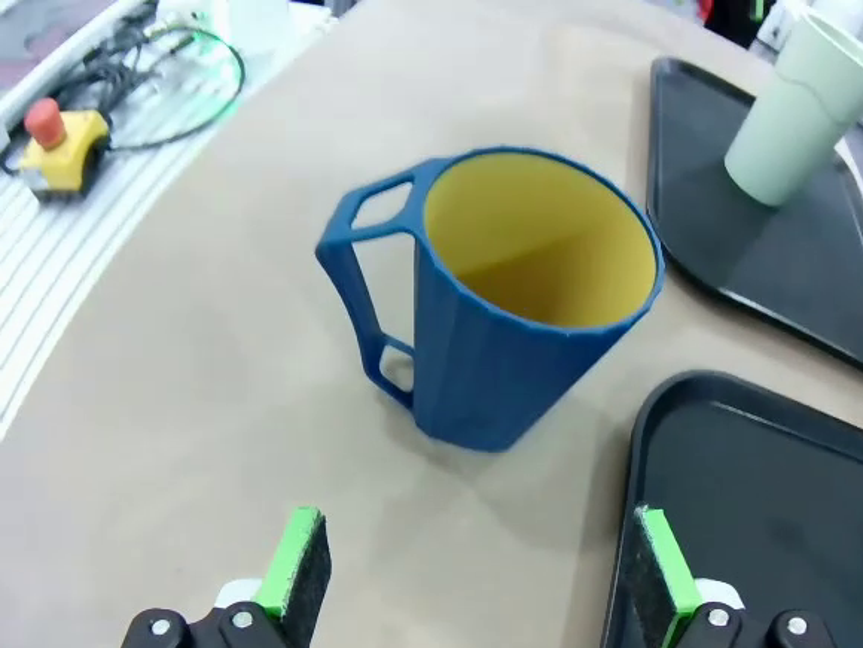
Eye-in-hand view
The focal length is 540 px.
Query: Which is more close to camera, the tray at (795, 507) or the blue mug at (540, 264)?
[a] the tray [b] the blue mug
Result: b
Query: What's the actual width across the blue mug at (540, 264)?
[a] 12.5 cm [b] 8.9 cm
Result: b
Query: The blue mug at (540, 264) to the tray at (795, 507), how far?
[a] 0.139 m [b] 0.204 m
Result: b
